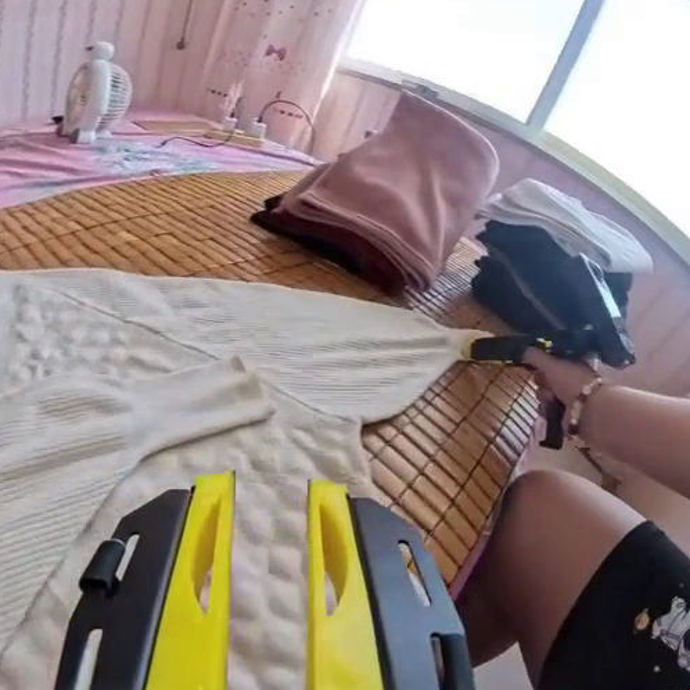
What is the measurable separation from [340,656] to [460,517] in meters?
0.285

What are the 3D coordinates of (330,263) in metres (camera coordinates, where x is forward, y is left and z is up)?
(0.601, 0.020, 0.123)

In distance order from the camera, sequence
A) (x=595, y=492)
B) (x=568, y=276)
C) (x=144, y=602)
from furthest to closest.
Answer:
(x=568, y=276)
(x=595, y=492)
(x=144, y=602)

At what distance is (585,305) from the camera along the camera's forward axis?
22.87 inches

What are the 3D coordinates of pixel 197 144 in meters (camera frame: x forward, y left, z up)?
(1.044, 0.385, 0.603)

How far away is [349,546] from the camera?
0.279ft

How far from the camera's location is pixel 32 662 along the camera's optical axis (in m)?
0.104

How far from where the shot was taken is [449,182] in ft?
1.998

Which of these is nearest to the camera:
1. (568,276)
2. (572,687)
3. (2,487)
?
(2,487)

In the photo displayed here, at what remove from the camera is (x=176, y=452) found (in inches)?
9.64

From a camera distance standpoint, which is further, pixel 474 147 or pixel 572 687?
pixel 474 147

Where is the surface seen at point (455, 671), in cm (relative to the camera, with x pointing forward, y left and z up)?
(5.6, -2.5, -6.0)

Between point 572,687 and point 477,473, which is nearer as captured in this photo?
point 572,687

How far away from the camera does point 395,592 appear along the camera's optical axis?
0.073 meters

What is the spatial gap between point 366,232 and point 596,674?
549mm

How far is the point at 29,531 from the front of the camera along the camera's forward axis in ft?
0.517

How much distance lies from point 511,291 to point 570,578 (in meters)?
0.500

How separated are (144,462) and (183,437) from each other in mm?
35

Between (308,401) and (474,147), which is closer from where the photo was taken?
(308,401)

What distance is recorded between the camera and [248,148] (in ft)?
3.700

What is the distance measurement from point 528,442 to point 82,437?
0.476m

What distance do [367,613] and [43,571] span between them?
197mm

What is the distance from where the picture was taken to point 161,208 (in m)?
0.598
